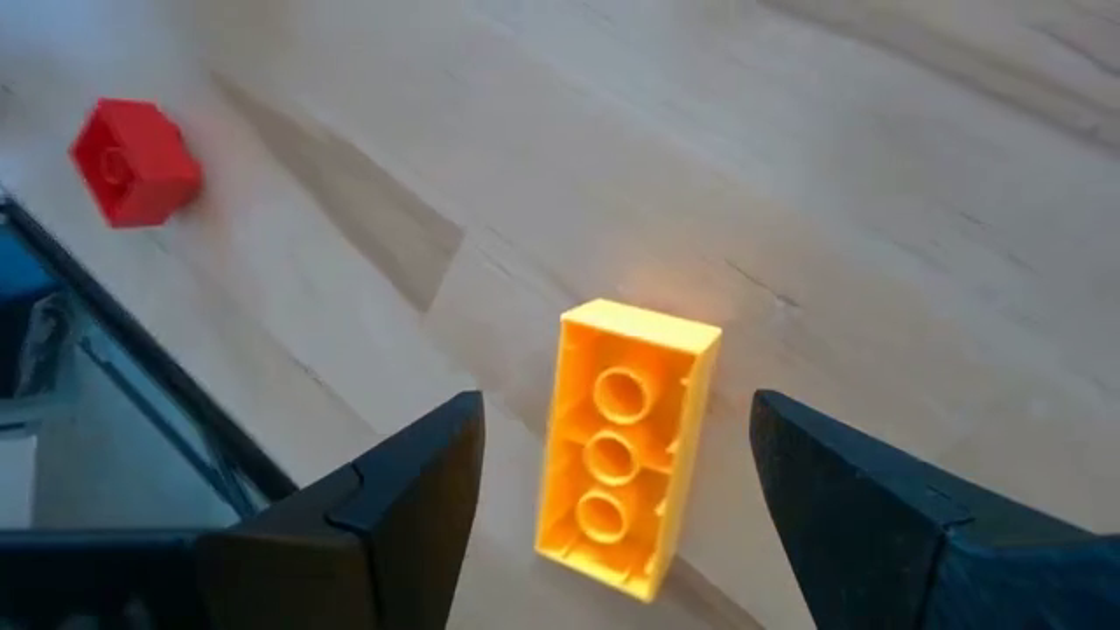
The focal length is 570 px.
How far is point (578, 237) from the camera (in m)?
0.146
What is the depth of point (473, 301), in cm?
16.5
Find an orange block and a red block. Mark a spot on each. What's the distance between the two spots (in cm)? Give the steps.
Orange block: pixel (636, 357), depth ~ 12.3 cm
Red block: pixel (142, 172), depth ~ 18.8 cm
Gap in the image plane ~ 16.7 cm
Depth gap = 18.8 - 12.3 = 6.5 cm
Straight-line distance = sqrt(gap in the image plane**2 + depth gap**2) = sqrt(16.7**2 + 6.5**2) = 17.9 cm
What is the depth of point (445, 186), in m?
0.161
